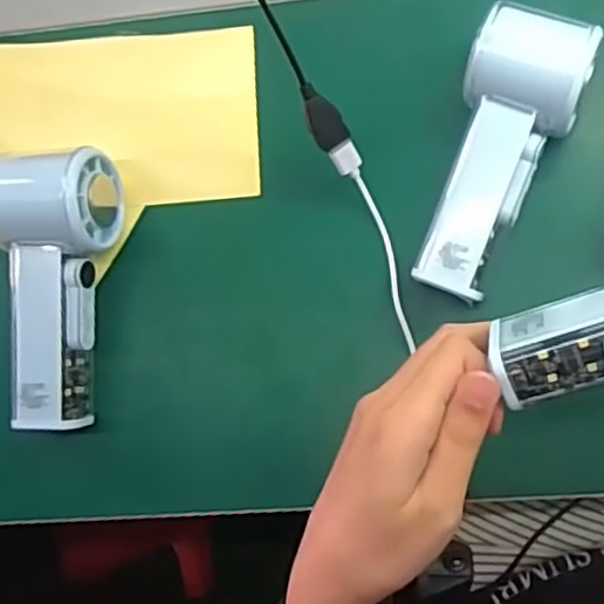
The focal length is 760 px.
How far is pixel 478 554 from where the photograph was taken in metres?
0.530

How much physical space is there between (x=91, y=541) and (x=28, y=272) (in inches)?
24.80

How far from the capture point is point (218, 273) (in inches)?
17.65

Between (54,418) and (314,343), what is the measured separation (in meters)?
0.145

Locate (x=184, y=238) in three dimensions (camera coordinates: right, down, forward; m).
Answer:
(-0.066, -0.037, 0.455)

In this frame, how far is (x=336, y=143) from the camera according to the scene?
40.6cm

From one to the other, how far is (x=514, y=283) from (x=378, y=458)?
6.25 inches

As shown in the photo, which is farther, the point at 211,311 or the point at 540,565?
the point at 540,565

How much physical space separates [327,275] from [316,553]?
0.554 ft

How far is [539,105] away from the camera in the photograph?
372 mm

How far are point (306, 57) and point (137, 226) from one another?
0.459 ft

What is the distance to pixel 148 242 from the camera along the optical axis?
0.461 m

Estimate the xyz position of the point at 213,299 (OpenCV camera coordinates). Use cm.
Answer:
(-4.8, -0.2, 44.7)

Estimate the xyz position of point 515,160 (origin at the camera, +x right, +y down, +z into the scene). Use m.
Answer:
(0.111, -0.072, 0.378)

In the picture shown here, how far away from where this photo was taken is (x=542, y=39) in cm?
36.4

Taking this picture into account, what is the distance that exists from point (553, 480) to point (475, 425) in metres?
0.204

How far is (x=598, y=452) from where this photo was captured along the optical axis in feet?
1.479

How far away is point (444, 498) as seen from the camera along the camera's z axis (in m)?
0.285

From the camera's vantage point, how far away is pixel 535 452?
458 mm
